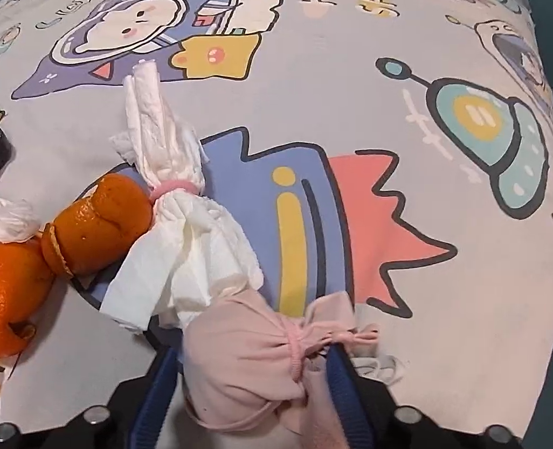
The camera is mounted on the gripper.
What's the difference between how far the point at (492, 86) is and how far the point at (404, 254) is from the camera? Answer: Around 0.090 meters
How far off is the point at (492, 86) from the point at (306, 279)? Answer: Around 0.271 meters
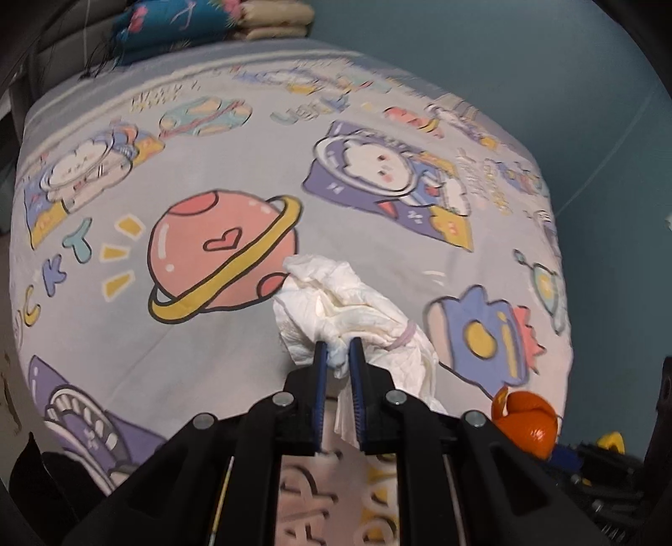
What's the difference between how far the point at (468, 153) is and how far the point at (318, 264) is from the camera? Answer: Around 0.382 meters
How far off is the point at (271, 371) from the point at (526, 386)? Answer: Around 0.290 meters
